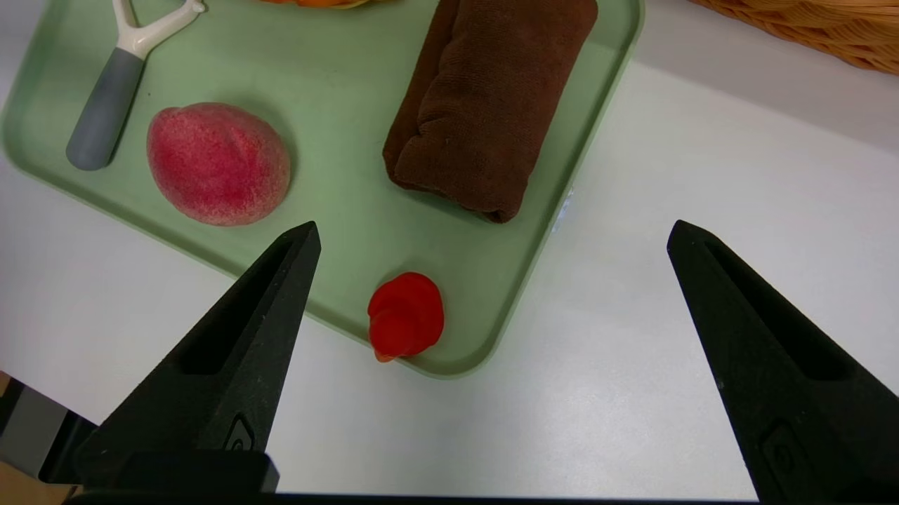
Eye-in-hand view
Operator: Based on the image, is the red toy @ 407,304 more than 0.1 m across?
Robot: no
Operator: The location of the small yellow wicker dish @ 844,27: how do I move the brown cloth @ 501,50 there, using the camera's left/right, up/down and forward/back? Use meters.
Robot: right 0.175 m, up 0.015 m, forward 0.005 m
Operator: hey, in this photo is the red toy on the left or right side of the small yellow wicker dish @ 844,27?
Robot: left
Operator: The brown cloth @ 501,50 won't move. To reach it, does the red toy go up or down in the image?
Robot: up
